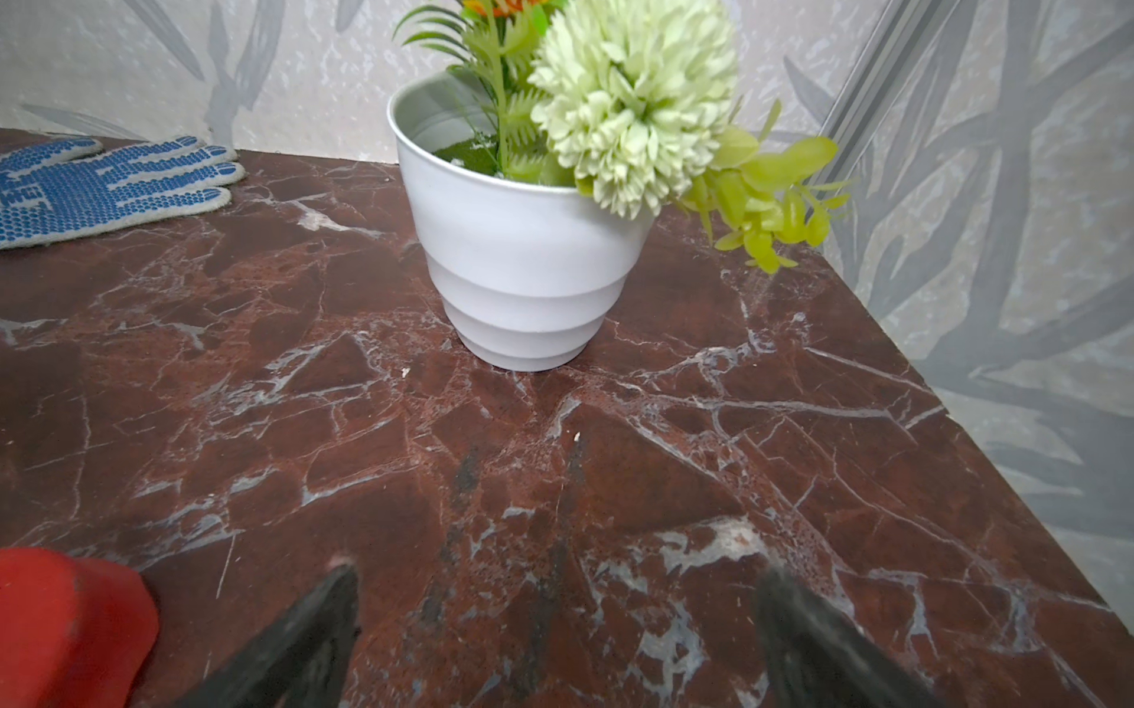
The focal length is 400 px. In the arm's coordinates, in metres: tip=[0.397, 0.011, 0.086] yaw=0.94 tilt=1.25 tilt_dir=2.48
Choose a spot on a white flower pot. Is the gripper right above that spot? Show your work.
White flower pot: at (522, 269)
Spot straight below the gripper: (533, 656)
Error right in the picture ≈ -0.015 m
Error up in the picture ≈ 0.109 m
Picture right, in the arm's axes = (cos(yaw), sin(yaw)) = (cos(0.94), sin(0.94)) = (0.590, 0.808)
Picture up, in the arm's axes = (-sin(yaw), cos(yaw)) = (-0.808, 0.590)
Move = error right × picture right + error up × picture up = -0.015 × (0.590, 0.808) + 0.109 × (-0.808, 0.590) = (-0.097, 0.052) m
New position = tip + move = (0.397, 0.011) + (-0.097, 0.052) = (0.300, 0.063) m
Length of the move = √((-0.097)² + 0.052²) = 0.110 m
Lined up (within 0.02 m)? 0.110 ≥ 0.02, so no
